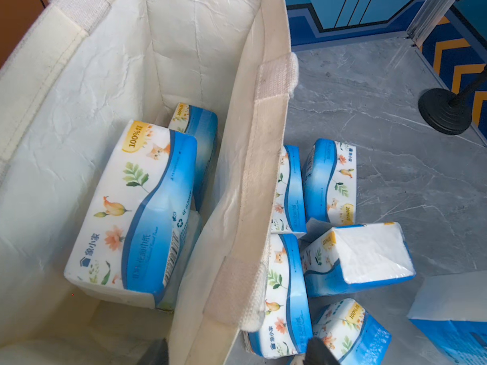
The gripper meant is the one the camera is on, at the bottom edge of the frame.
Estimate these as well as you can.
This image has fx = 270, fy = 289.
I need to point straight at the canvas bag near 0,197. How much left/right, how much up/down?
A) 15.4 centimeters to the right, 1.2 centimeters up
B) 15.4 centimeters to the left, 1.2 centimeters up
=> B
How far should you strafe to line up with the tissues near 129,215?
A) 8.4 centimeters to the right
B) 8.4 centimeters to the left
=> B
